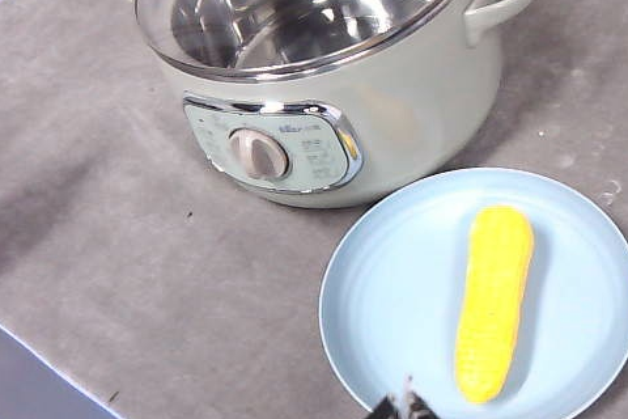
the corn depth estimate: 34.8 centimeters
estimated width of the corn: 3.5 centimeters
